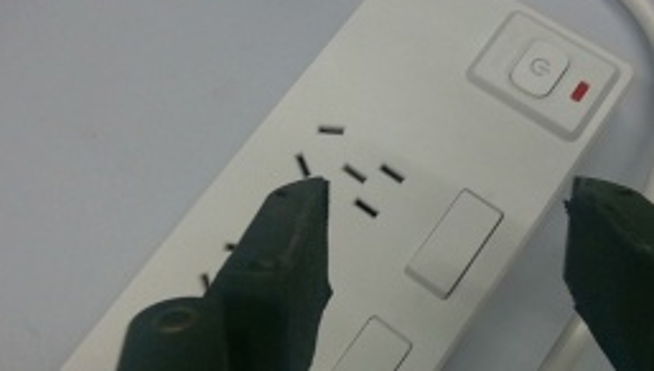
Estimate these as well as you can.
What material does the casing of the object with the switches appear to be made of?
The casing appears to be made of plastic.
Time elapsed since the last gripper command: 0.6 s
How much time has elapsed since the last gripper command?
The time elapsed since the last gripper command is 0.6 seconds.
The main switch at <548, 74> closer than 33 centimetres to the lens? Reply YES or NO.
YES.
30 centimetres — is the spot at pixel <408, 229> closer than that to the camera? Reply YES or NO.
YES.
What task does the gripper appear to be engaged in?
Reaching toward a power strip
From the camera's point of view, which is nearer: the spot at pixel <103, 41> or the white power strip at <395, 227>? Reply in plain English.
I'd say the white power strip at <395, 227>.
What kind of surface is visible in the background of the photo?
The background is a plain, smooth, bluish-grey surface.
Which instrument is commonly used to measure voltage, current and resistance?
A multimeter
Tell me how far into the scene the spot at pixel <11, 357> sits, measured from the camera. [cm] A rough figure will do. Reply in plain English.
It's roughly 19 centimetres from the lens.
